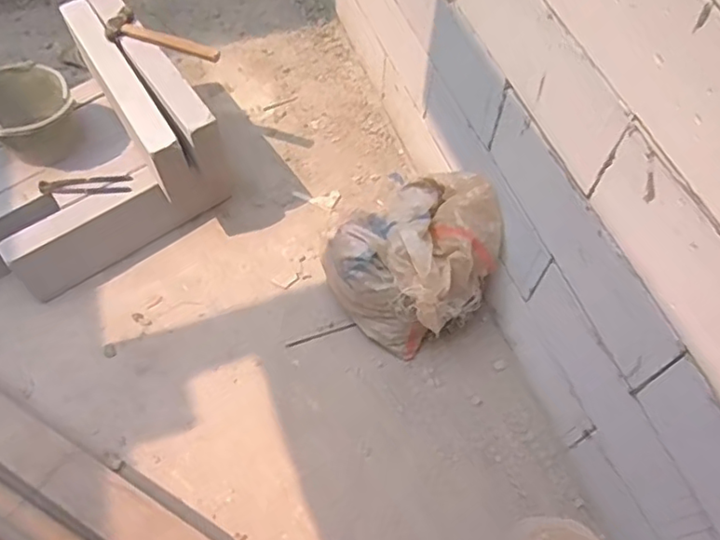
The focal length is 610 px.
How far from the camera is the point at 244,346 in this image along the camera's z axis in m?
1.501

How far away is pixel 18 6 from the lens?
2178 mm

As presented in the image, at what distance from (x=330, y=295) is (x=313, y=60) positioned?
92.0 cm

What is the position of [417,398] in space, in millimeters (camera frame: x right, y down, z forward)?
(140, 310, 1479)

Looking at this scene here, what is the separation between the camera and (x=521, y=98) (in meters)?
1.162

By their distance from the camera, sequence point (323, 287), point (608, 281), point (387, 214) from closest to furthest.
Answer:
point (608, 281) → point (387, 214) → point (323, 287)

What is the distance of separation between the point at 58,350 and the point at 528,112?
122.0 cm

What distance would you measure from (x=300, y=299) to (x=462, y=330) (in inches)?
16.63

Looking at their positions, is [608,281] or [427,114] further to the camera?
[427,114]

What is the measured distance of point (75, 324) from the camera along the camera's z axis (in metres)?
1.539

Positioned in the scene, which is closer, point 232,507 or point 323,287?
point 232,507

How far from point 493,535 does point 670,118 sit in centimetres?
95.5

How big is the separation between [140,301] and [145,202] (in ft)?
0.844

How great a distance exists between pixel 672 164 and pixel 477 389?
80.5 centimetres

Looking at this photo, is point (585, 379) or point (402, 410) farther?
point (402, 410)

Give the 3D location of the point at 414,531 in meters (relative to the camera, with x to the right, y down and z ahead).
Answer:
(0.122, 0.580, 1.359)

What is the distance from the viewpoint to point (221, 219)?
1.710m

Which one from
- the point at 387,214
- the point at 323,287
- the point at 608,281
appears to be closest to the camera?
the point at 608,281

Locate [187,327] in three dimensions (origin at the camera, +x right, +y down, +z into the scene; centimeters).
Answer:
(-43.6, 14.5, 154.7)

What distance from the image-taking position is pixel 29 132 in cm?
142.2

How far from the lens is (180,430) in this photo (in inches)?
55.87

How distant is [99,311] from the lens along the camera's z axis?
1565mm

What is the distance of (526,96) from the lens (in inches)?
44.99
